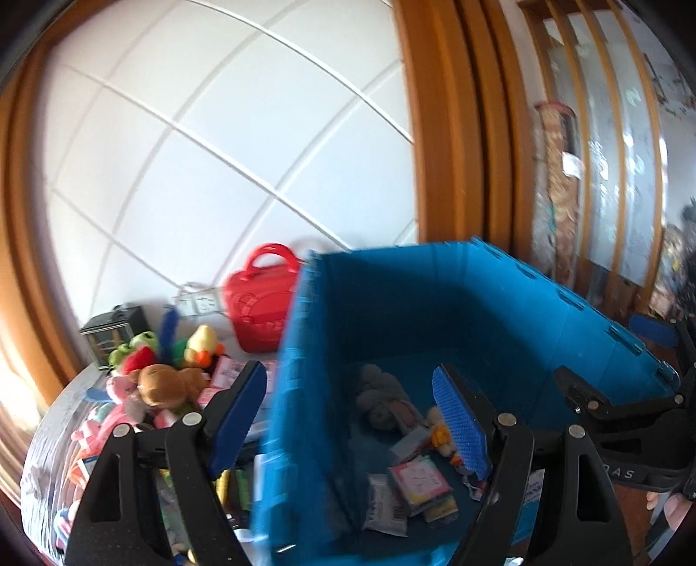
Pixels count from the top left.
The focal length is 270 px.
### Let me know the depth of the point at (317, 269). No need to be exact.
From the lens, the point at (317, 269) is about 20 inches away.

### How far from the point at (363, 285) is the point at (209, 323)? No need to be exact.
The estimated distance from the point at (363, 285) to the point at (209, 323) is 22 inches.

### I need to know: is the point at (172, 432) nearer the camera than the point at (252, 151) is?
yes

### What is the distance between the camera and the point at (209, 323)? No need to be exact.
Looking through the camera, the point at (209, 323) is about 32 inches away.

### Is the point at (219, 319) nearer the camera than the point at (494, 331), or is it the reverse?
In this photo, of the point at (219, 319) and the point at (494, 331), the one closer to the camera is the point at (494, 331).

